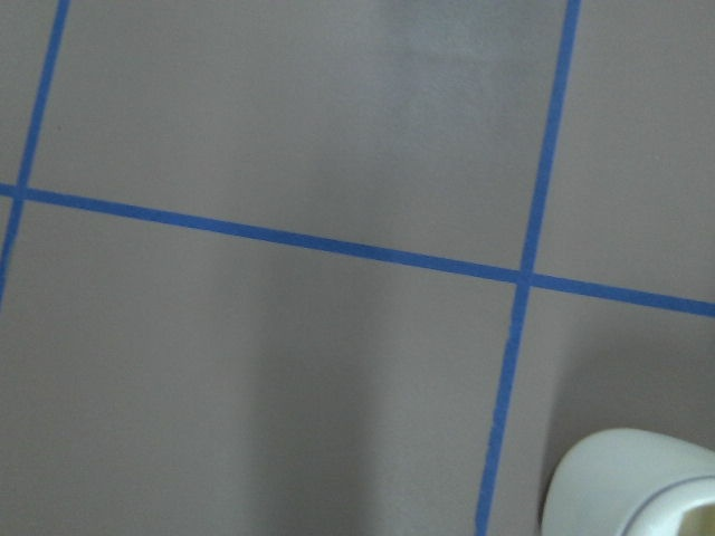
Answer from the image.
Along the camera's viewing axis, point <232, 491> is 388 millimetres out.
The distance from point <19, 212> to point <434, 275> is 329 millimetres.
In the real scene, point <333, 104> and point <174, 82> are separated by 127 millimetres, point to point.
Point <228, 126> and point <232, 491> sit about 278 millimetres from each other.
